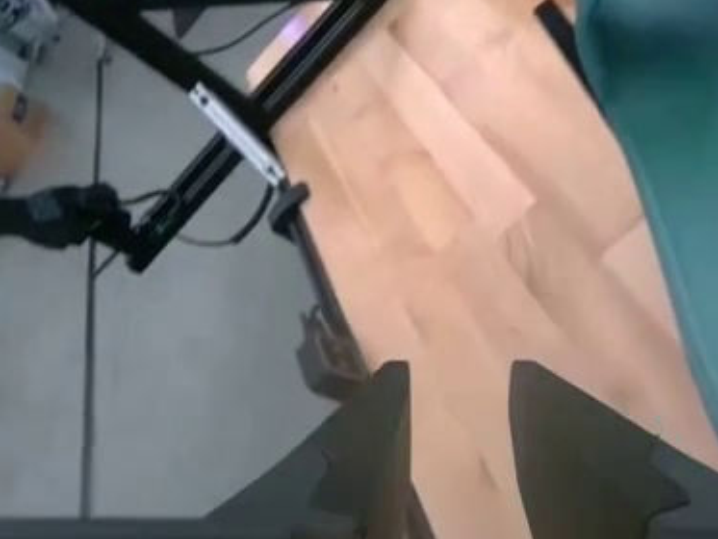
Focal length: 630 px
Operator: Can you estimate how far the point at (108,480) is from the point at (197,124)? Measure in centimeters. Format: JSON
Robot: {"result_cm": 186.8}
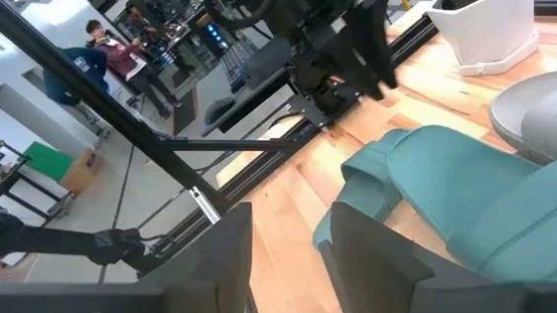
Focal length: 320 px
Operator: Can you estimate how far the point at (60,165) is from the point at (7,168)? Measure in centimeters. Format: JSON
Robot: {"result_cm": 72.6}
